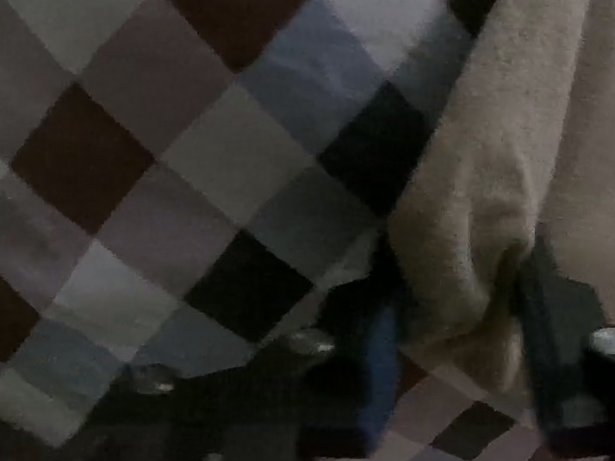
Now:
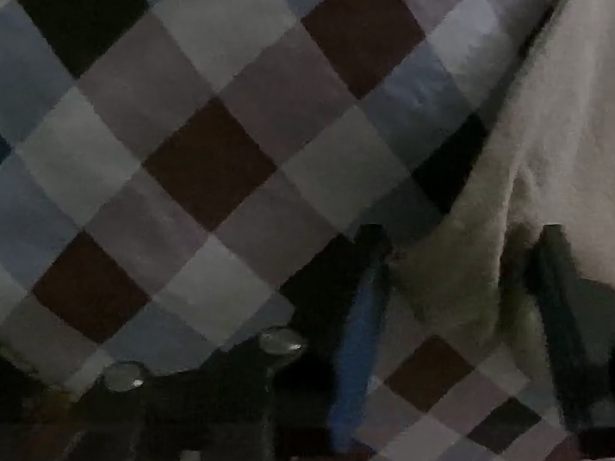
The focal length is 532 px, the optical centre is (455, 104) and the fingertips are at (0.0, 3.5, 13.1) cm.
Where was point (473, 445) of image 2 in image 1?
[439, 454]
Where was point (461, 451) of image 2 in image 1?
out of view
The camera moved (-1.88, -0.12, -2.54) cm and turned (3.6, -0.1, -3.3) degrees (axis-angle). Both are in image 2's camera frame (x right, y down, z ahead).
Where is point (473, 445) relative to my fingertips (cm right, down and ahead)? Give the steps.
Match in image 1: (439, 454)
Lens distortion: too large to triangulate
Depth by eye ~ 15.9 cm
Right of the camera ~ 0.6 cm
Down from the camera ~ 12.0 cm
From the fingertips = (right, down, depth) - fingertips = (0.6, 12.0, 15.9) - (0.0, 3.5, 13.1) = (0.6, 8.5, 2.8) cm
Would the fingertips close on that exact spot? no
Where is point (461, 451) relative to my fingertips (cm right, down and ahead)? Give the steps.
Match in image 1: out of view, so can't triangulate
Depth by eye ~ 15.7 cm
Right of the camera ~ 0.2 cm
Down from the camera ~ 12.1 cm
From the fingertips = (right, down, depth) - fingertips = (0.2, 12.1, 15.7) - (0.0, 3.5, 13.1) = (0.2, 8.6, 2.6) cm
Would the fingertips close on that exact spot? no
